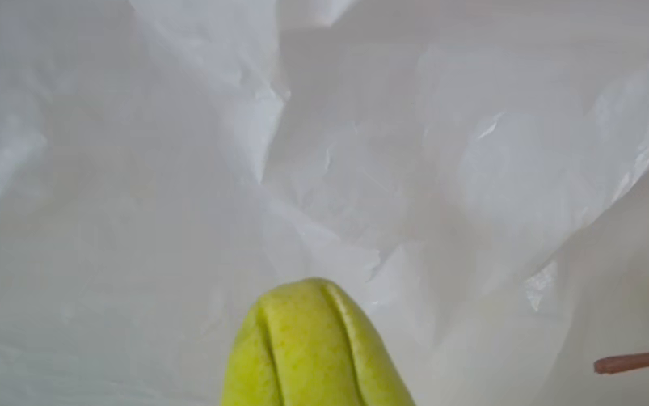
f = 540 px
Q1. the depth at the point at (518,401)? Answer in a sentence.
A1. Measured from the camera, the point at (518,401) is 20.5 cm away.

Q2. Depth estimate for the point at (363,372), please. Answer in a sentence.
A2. The point at (363,372) appears at a camera distance of 7.9 cm.

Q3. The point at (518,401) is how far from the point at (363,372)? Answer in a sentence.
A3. The 3D distance between the point at (363,372) and the point at (518,401) comes to 15.3 cm.

